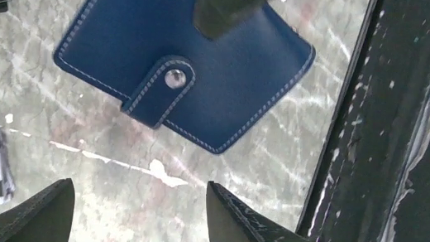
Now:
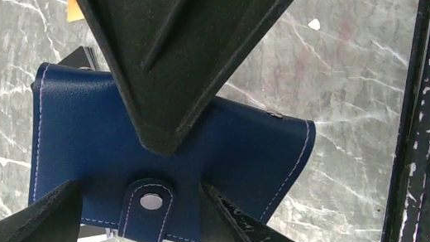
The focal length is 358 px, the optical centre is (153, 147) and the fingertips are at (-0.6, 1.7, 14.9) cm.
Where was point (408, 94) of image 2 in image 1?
[345, 86]
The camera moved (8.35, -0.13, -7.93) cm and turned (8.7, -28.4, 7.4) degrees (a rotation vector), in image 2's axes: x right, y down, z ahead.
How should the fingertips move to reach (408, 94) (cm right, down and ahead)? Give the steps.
Match in image 1: (345, 86)
Lens distortion: small
Without the rotation = (345, 86) rotated by (-8.7, 28.4, -7.4) degrees = (667, 70)
Disparity in x = 667 - 408 = 259 px
Pixels from centre = 667 - 153 = 514 px
Depth = (focal length · move right - pixels from centre · move ahead) / disparity = (358 · 8.35 - 514 · (-7.93)) / 259 = (2989.3 - (-4076.02)) / 259 = 7065.32 / 259 = 27.3 cm
Right of the camera ≈ 19.7 cm
Down from the camera ≈ -4.1 cm
From the fingertips = (right, down, depth) - fingertips = (19.7, -4.1, 27.3) - (-0.6, 1.7, 14.9) = (20.3, -5.8, 12.4) cm
If I closed now, would that point be between the fingertips? no
